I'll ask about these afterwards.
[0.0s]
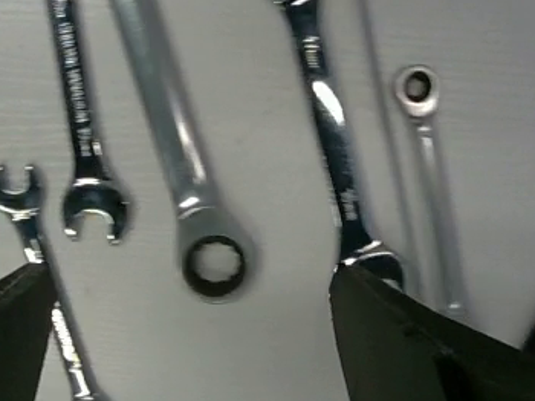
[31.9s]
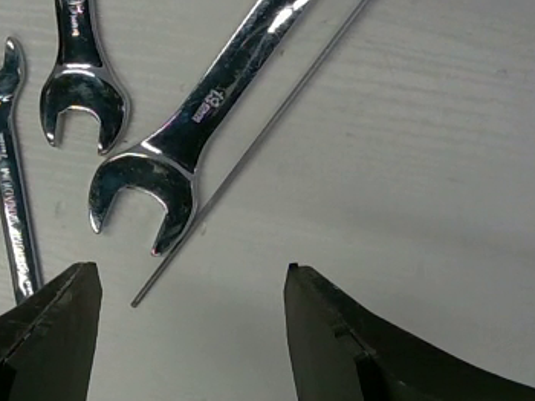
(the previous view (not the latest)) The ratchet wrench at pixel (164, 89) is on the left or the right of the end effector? Left.
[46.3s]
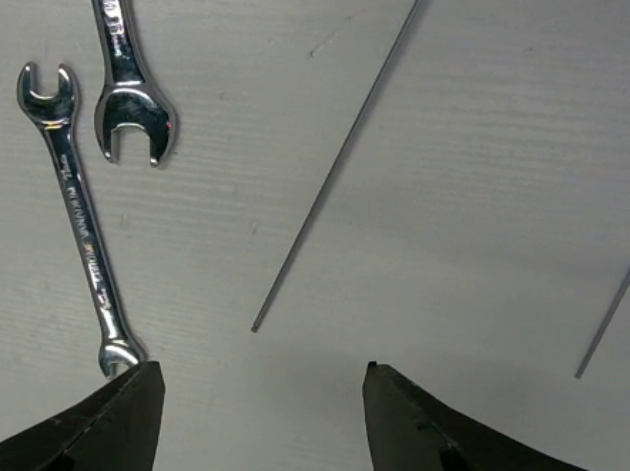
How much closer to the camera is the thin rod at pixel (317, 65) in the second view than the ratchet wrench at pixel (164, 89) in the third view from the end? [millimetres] 56 mm.
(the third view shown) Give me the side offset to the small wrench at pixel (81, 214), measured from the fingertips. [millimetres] Left 73 mm.
